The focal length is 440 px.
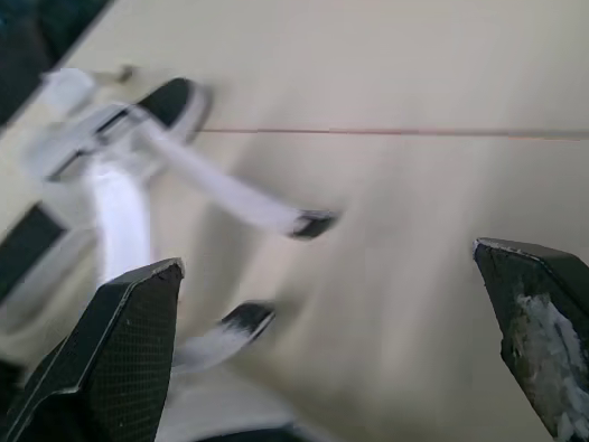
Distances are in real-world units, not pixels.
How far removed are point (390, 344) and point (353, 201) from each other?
0.281ft

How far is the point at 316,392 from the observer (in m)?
0.186

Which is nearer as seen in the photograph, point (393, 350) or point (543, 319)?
point (543, 319)

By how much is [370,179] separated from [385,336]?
0.308 ft

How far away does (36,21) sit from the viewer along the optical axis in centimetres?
88.5

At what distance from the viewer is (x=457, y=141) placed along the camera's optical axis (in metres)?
0.231

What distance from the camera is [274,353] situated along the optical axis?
8.15 inches

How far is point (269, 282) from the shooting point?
23.5 cm

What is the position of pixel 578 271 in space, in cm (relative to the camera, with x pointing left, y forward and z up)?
(-4.8, 7.2, -0.8)

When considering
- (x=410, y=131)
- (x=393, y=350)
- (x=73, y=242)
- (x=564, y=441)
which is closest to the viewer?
(x=564, y=441)

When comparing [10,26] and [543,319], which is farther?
[10,26]

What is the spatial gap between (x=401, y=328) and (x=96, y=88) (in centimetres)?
36.1

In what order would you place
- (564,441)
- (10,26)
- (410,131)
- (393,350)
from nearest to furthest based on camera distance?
(564,441), (393,350), (410,131), (10,26)

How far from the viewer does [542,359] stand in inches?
2.88

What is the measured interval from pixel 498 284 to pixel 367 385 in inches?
4.04

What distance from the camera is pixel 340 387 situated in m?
0.182

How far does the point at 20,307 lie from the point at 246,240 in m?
0.208

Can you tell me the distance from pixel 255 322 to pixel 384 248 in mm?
72

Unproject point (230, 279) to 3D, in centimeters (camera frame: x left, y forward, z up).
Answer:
(3.7, 25.1, -3.4)

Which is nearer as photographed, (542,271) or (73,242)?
(542,271)

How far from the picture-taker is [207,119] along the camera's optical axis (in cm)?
38.0

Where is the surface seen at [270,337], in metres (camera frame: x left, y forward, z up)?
(0.012, 0.214, -0.058)

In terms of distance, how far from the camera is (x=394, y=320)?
18.8 cm
